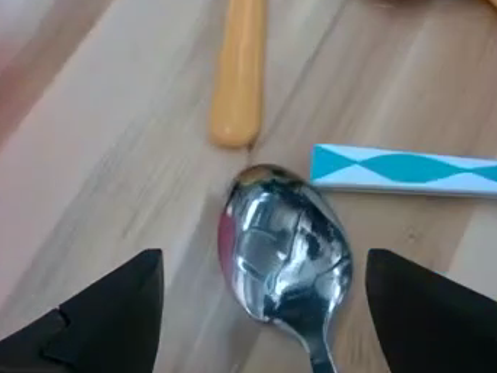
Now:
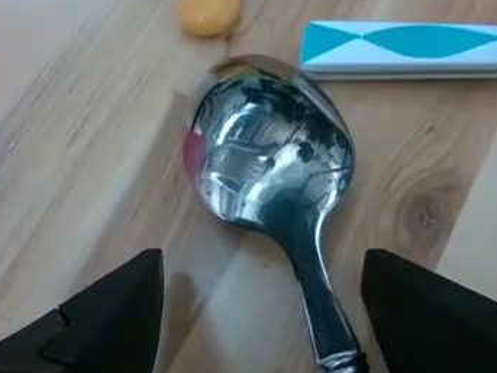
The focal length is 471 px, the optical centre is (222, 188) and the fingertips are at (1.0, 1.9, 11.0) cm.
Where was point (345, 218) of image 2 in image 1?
[346, 311]
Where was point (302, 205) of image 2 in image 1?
[312, 299]
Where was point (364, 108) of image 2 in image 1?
[359, 214]
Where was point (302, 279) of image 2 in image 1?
[312, 360]
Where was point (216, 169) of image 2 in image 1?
[241, 253]
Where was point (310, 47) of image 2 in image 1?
[317, 167]
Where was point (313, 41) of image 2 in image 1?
[320, 163]
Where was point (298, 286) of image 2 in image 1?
[309, 367]
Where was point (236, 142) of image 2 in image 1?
[258, 228]
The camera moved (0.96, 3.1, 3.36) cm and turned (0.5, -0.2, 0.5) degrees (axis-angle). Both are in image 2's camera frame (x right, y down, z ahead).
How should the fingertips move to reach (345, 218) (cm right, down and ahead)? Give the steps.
Match in image 1: (346, 311)
Lens distortion: small
Corrected for the turn = (346, 311) rotated by (-0.5, 0.2, -0.5) degrees = (349, 314)
Shift in y = 314 - 218 = 96 px
Pixels from centre = 314 - 188 = 126 px
Depth = (focal length * move down - pixels from centre * move ahead) / shift = (471 * 3.1 - 126 * 3.36) / 96 = (1460.1 - 423.36) / 96 = 1036.74 / 96 = 10.8 cm
Right of the camera = (x - centre x) * depth / focal length = (345 - 222) * 10.8 / 471 = 2.8 cm
Down from the camera = (y - centre y) * depth / focal length = (218 - 188) * 10.8 / 471 = 0.7 cm
From the fingertips = (right, down, depth) - fingertips = (2.8, 0.7, 10.8) - (1.0, 1.9, 11.0) = (1.8, -1.2, -0.2) cm
If I closed now, would that point be between the fingertips? maybe
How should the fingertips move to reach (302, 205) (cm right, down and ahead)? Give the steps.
Match in image 1: (312, 299)
Lens distortion: small
Corrected for the turn = (312, 299) rotated by (-0.5, 0.2, -0.5) degrees = (315, 303)
Shift in y = 303 - 205 = 98 px
Pixels from centre = 303 - 188 = 115 px
Depth = (focal length * move down - pixels from centre * move ahead) / shift = (471 * 3.1 - 115 * 3.36) / 98 = (1460.1 - 386.4) / 98 = 1073.7 / 98 = 11.0 cm
Right of the camera = (x - centre x) * depth / focal length = (302 - 222) * 11.0 / 471 = 1.9 cm
Down from the camera = (y - centre y) * depth / focal length = (205 - 188) * 11.0 / 471 = 0.4 cm
From the fingertips = (right, down, depth) - fingertips = (1.9, 0.4, 11.0) - (1.0, 1.9, 11.0) = (0.9, -1.5, 0.0) cm
If I closed now, would that point be between the fingertips? maybe
